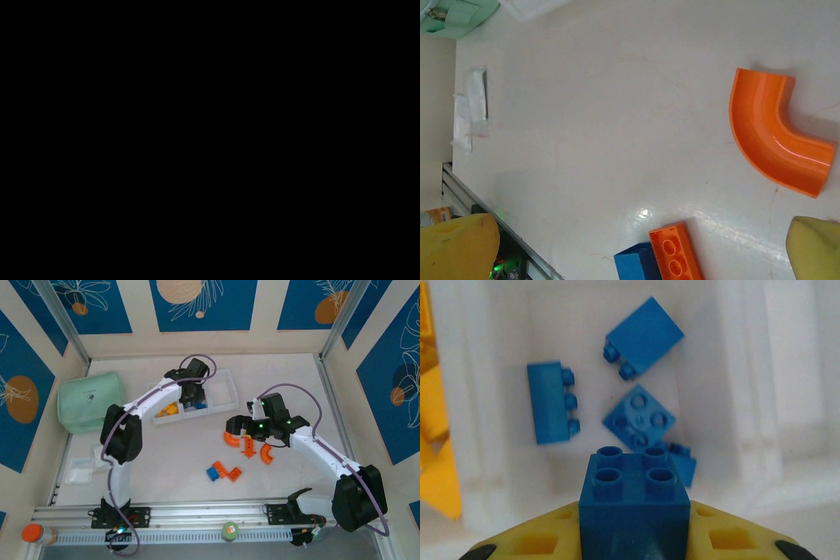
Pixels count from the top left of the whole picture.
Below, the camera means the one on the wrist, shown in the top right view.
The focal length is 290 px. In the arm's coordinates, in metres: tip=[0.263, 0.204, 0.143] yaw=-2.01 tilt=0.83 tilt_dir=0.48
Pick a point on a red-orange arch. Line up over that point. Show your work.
Red-orange arch: at (779, 136)
Going straight down, the gripper lands at: (764, 179)
Error right in the image ≈ 0.008 m
Error up in the image ≈ 0.026 m
Image right, in the arm's axes = (cos(yaw), sin(yaw)) = (cos(-2.01), sin(-2.01)) = (-0.425, -0.905)
Image up, in the arm's axes = (-sin(yaw), cos(yaw)) = (0.905, -0.425)
Move = error right × image right + error up × image up = 0.008 × (-0.425, -0.905) + 0.026 × (0.905, -0.425) = (0.020, -0.018) m
New position = tip + move = (0.263, 0.204) + (0.020, -0.018) = (0.283, 0.186) m
Distance to move = √(0.020² + (-0.018)²) = 0.027 m
Lined up before moving (within 0.02 m)? 0.027 ≥ 0.02, so no
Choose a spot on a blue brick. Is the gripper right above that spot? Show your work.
Blue brick: at (639, 273)
Going straight down, the gripper lands at: (764, 179)
Error right in the image ≈ -0.093 m
Error up in the image ≈ -0.087 m
Image right, in the arm's axes = (cos(yaw), sin(yaw)) = (cos(-2.01), sin(-2.01)) = (-0.425, -0.905)
Image up, in the arm's axes = (-sin(yaw), cos(yaw)) = (0.905, -0.425)
Move = error right × image right + error up × image up = -0.093 × (-0.425, -0.905) + (-0.087) × (0.905, -0.425) = (-0.039, 0.121) m
New position = tip + move = (0.263, 0.204) + (-0.039, 0.121) = (0.224, 0.325) m
Distance to move = √((-0.039)² + 0.121²) = 0.127 m
Lined up (within 0.02 m)? 0.127 ≥ 0.02, so no
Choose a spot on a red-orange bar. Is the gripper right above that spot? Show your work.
Red-orange bar: at (679, 264)
Going straight down, the gripper lands at: (764, 179)
Error right in the image ≈ -0.067 m
Error up in the image ≈ -0.077 m
Image right, in the arm's axes = (cos(yaw), sin(yaw)) = (cos(-2.01), sin(-2.01)) = (-0.425, -0.905)
Image up, in the arm's axes = (-sin(yaw), cos(yaw)) = (0.905, -0.425)
Move = error right × image right + error up × image up = -0.067 × (-0.425, -0.905) + (-0.077) × (0.905, -0.425) = (-0.041, 0.093) m
New position = tip + move = (0.263, 0.204) + (-0.041, 0.093) = (0.222, 0.297) m
Distance to move = √((-0.041)² + 0.093²) = 0.102 m
Lined up (within 0.02 m)? 0.102 ≥ 0.02, so no
